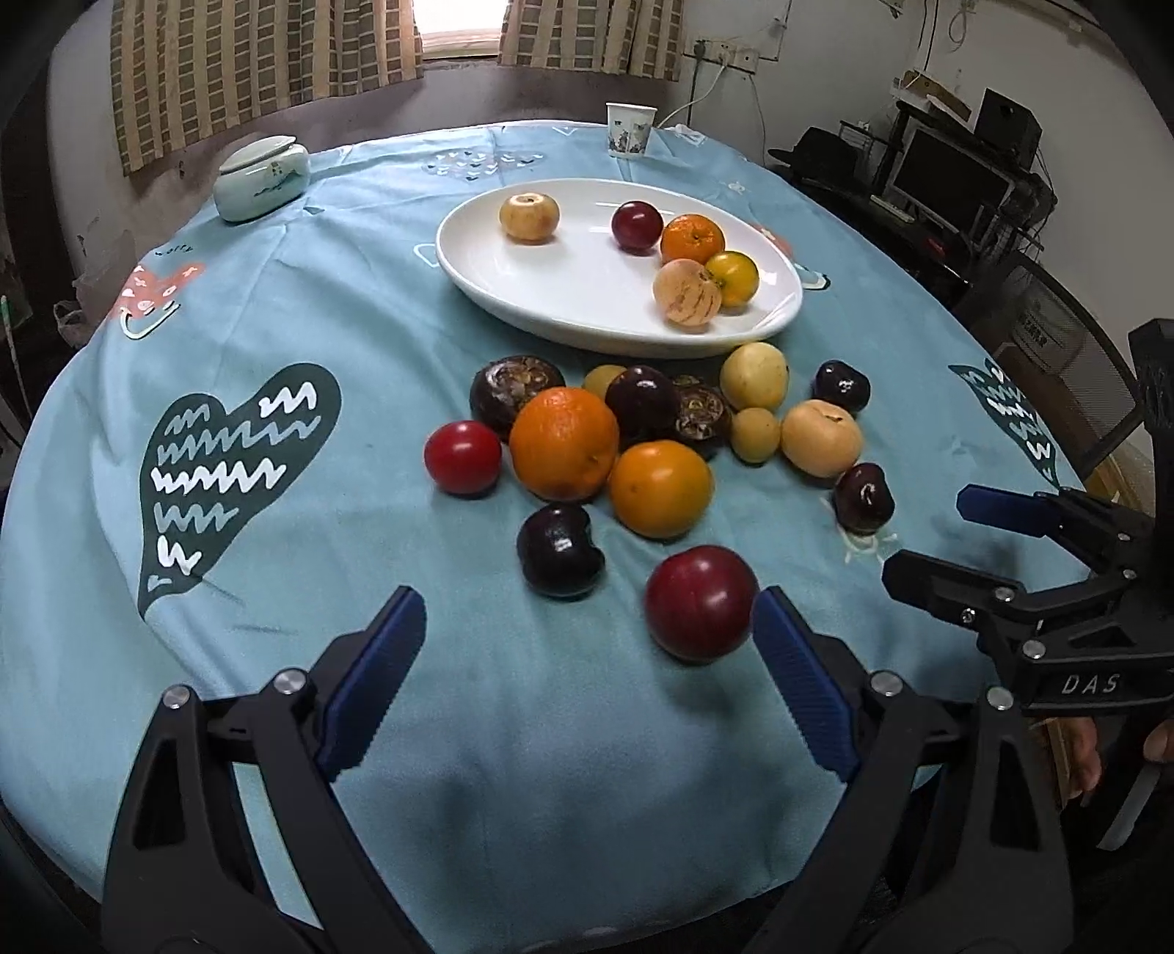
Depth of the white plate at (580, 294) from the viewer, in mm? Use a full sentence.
The camera is separated from the white plate at (580, 294) by 275 mm.

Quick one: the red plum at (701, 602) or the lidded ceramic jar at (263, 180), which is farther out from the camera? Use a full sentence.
Of the lidded ceramic jar at (263, 180) and the red plum at (701, 602), the one with the larger depth is the lidded ceramic jar.

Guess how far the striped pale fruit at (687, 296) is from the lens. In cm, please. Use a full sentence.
The striped pale fruit at (687, 296) sits 24.1 cm from the camera.

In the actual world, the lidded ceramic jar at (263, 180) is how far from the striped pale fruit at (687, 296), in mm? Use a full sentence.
As the crow flies, the lidded ceramic jar at (263, 180) to the striped pale fruit at (687, 296) is 506 mm.

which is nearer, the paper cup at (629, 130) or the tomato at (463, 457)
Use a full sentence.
Weighing the paper cup at (629, 130) against the tomato at (463, 457) for camera distance, the nearer is the tomato.

